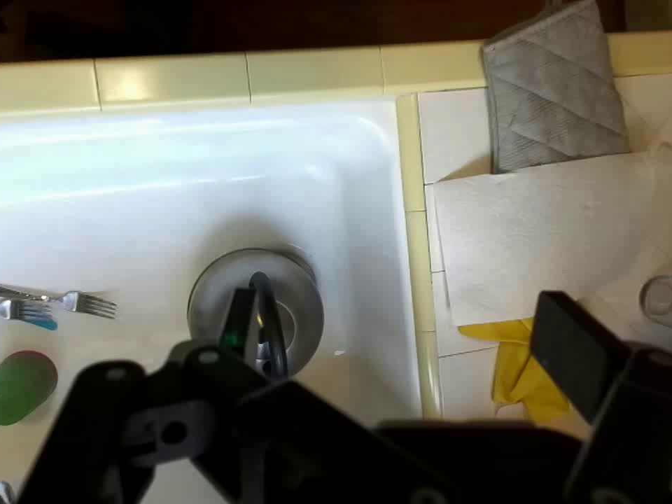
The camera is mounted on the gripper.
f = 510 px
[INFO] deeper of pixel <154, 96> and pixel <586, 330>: pixel <154, 96>
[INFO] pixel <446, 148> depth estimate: 631 millimeters
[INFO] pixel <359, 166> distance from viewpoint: 702 millimeters
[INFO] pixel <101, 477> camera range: 78 millimeters
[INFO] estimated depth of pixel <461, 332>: 651 millimeters
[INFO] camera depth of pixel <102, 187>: 677 millimeters
